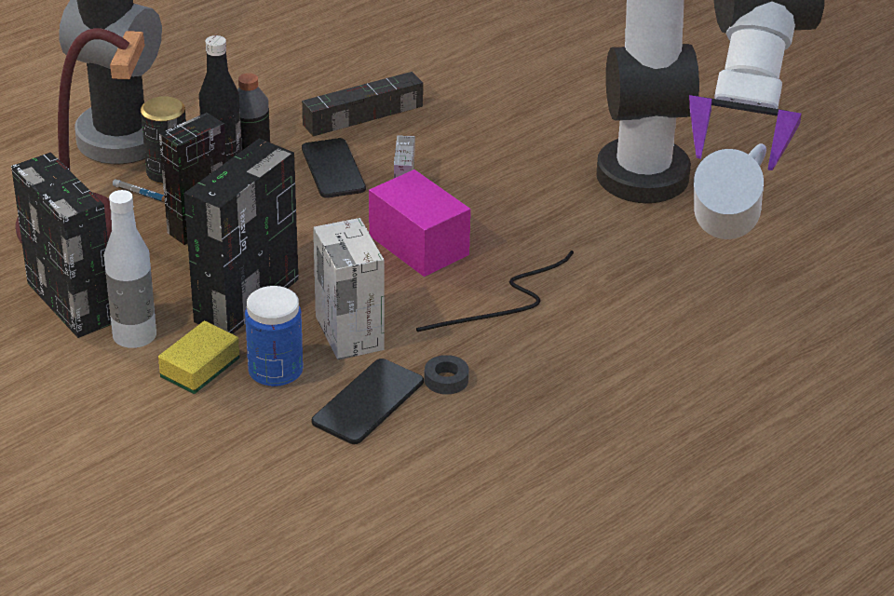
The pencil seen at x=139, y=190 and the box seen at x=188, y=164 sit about 0.19 m from each other.
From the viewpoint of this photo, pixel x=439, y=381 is 2.63 m away.
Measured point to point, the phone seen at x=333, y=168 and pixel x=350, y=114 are 0.13 m apart.
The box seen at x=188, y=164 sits 2.81 m from the camera.
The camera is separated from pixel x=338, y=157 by 3.06 m.
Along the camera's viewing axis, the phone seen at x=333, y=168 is 3.04 m out.
